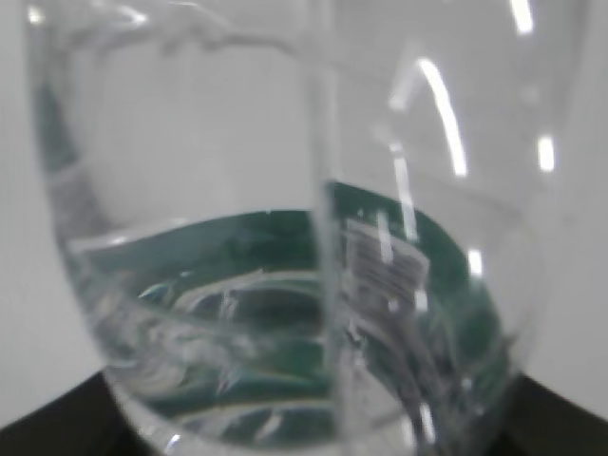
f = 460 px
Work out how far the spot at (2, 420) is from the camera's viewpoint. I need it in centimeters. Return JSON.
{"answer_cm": 26.9}

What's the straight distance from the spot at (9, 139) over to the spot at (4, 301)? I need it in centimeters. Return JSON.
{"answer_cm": 9.9}

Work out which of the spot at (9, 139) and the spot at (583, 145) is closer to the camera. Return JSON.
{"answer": "spot at (9, 139)"}

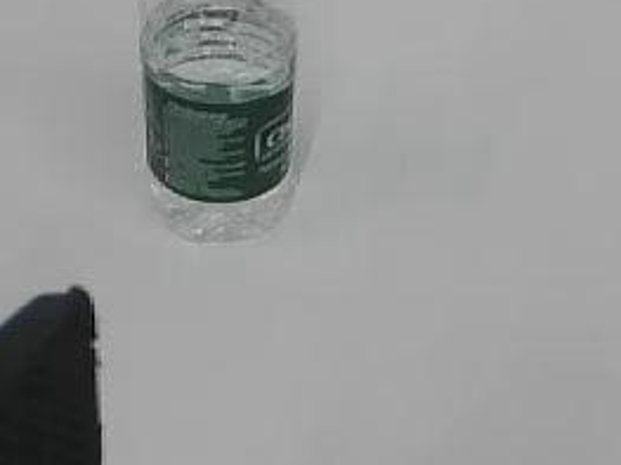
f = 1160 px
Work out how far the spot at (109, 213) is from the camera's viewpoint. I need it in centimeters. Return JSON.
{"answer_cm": 51.1}

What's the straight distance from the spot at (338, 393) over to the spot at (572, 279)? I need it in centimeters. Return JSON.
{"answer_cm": 11.6}

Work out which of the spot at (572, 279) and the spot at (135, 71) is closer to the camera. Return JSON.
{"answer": "spot at (572, 279)"}

